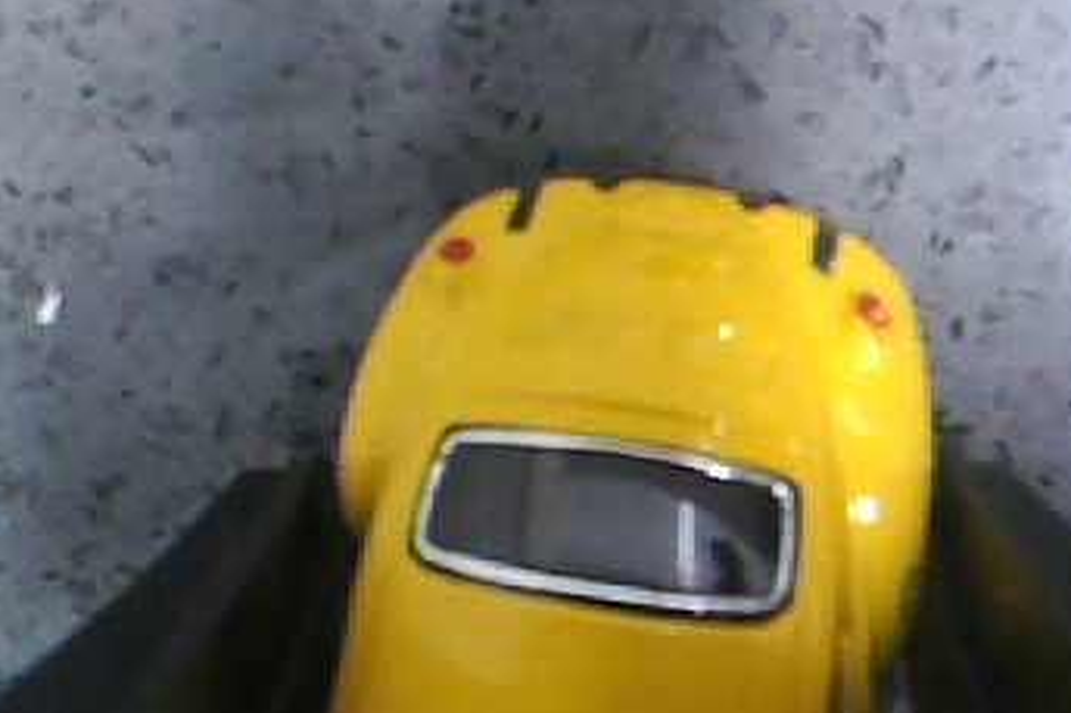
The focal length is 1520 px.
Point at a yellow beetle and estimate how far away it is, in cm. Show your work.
Pixel: (636, 440)
Endpoints: (355, 596), (899, 638)
Span in pixels = √((899 − 355)² + (638 − 596)²) = 546 px
Physical span ≈ 3.9 cm
Distance from the camera = focal length × physical span / span in pixels = 1520 × 3.9 / 546 = 10.9 cm
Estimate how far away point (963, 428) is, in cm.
12.9
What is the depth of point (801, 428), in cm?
10.6
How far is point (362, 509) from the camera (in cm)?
11.3
